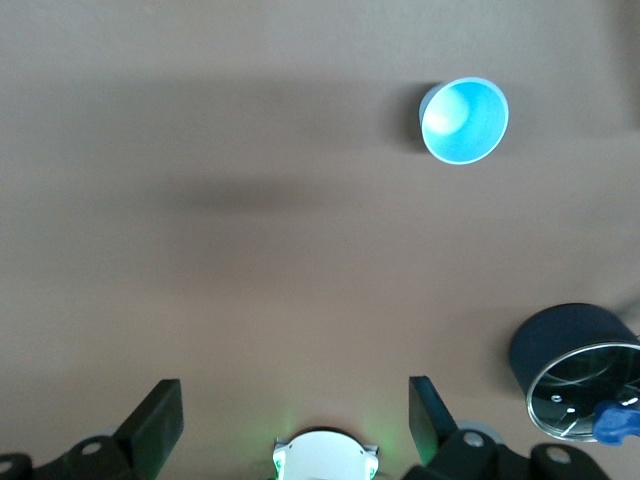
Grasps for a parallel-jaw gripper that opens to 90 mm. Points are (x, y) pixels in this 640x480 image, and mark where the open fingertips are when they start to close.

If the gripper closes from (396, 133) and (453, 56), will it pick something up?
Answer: No

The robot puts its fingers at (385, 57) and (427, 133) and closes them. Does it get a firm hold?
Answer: No

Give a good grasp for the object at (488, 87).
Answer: [[425, 149], [477, 74]]

